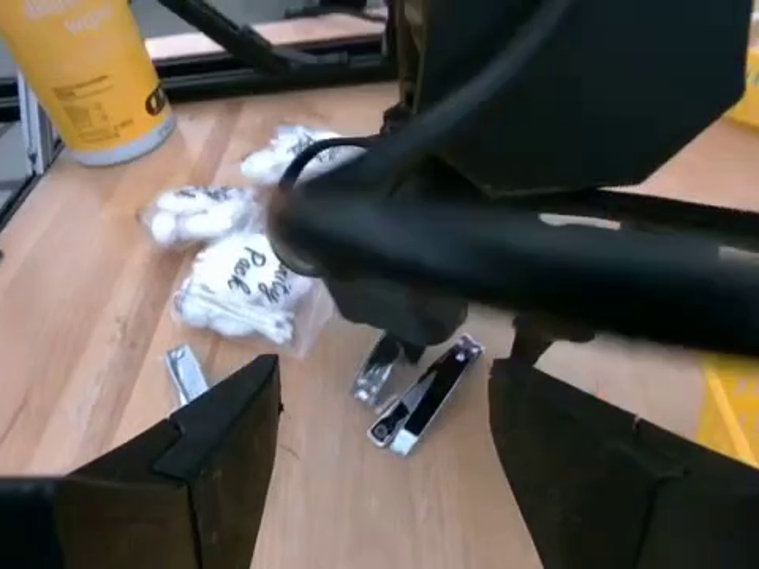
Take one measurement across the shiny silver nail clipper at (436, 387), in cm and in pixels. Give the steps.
Actual span ≈ 7.9 cm
Endpoints: (384, 446), (477, 342)
Span in pixels = sqrt((477 - 384)^2 + (446 - 342)^2) = 140 px
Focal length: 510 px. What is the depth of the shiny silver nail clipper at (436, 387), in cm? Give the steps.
Distance from the camera = focal length * actual span / span in pixels = 510 * 7.9 / 140 = 28.8 cm
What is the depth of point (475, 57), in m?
0.098
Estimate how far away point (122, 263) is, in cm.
38.9
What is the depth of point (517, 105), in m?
0.100
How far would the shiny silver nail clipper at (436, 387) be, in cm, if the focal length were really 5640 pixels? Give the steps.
Distance from the camera = focal length * actual span / span in pixels = 5640 * 7.9 / 140 = 318.3 cm
